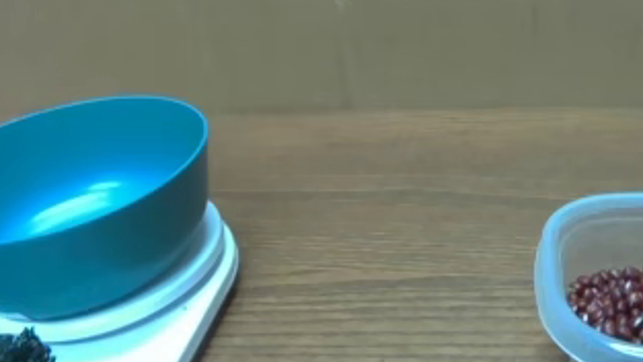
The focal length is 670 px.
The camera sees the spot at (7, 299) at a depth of 34 cm.
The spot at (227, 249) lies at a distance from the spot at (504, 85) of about 31 cm.
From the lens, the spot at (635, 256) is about 33 cm away.
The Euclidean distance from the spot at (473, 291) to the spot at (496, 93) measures 26 cm.
